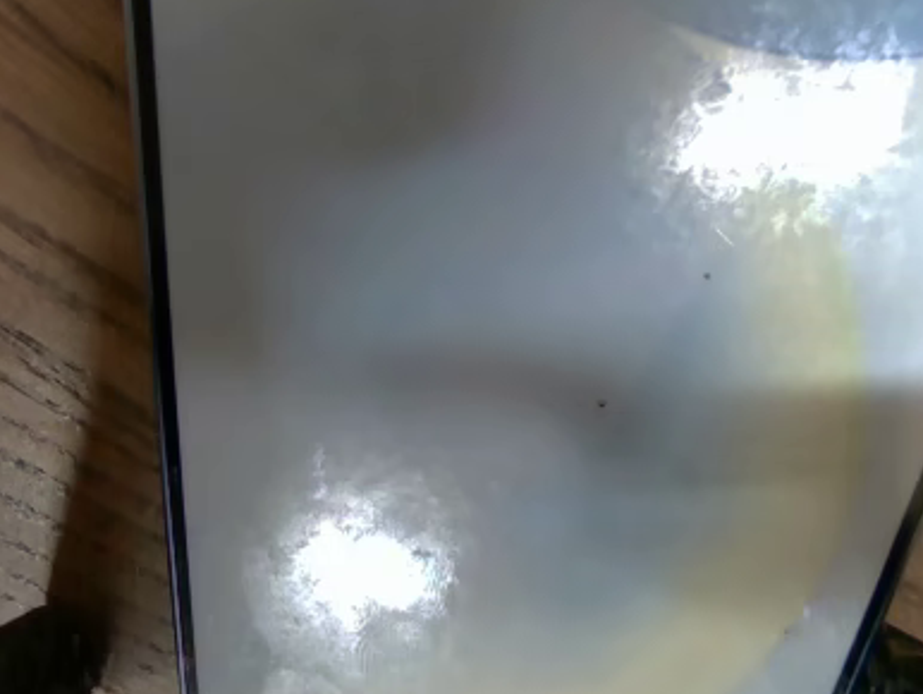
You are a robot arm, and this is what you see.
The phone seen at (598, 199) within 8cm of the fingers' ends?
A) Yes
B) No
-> A) Yes
